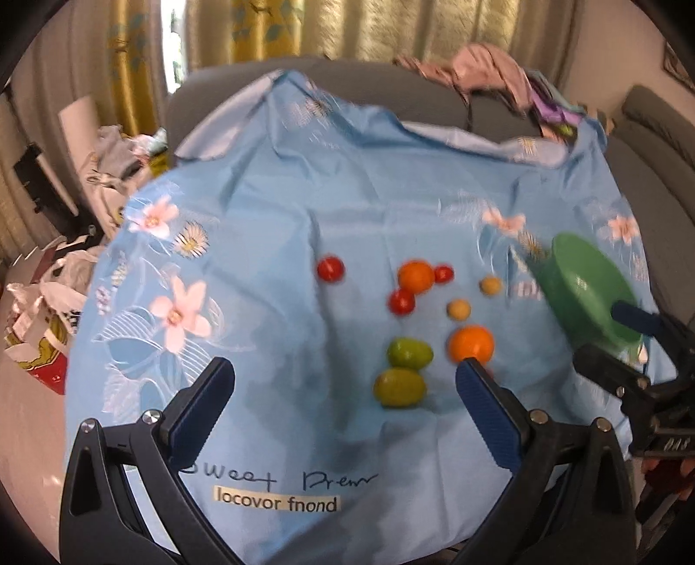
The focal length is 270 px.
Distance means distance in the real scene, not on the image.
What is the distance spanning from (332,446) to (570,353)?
0.909 feet

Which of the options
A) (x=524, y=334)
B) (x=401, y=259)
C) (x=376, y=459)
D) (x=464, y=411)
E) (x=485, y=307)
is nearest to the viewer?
(x=376, y=459)

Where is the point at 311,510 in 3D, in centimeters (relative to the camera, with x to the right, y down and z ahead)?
(-2.9, 17.3, 14.8)

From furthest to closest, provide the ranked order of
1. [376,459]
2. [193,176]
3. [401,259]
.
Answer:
[193,176] > [401,259] > [376,459]

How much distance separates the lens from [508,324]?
0.280 metres

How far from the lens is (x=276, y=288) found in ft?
0.917

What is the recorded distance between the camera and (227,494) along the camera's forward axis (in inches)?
5.83

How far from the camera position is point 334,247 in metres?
0.338

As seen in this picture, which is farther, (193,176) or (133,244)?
(193,176)

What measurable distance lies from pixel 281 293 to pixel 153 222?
0.266m

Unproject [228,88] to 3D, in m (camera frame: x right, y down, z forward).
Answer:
(-0.265, -0.433, 0.427)

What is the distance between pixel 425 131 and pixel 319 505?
68.9cm

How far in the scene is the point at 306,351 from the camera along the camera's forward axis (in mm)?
225

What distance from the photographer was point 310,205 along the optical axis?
348mm

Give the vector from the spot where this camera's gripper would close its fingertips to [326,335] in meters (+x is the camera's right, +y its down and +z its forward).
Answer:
(-0.019, 0.010, 0.097)

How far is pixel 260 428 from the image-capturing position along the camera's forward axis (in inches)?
7.56

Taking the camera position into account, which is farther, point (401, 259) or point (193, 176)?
point (193, 176)

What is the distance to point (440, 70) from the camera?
0.530 m

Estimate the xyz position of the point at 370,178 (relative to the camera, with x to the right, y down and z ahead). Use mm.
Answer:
(39, -184, 439)

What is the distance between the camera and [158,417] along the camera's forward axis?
0.199ft

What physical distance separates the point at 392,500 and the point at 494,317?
234 mm

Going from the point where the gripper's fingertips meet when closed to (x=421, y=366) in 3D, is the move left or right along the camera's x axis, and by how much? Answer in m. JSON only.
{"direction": "right", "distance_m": 0.067}

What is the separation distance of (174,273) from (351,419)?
0.837ft

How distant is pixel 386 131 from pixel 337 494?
63.0 cm

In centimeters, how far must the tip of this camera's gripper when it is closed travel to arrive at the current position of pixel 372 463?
10.6

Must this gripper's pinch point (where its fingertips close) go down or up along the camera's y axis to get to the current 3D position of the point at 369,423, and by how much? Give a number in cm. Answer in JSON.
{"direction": "down", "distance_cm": 7.3}

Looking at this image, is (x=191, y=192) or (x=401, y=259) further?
(x=191, y=192)
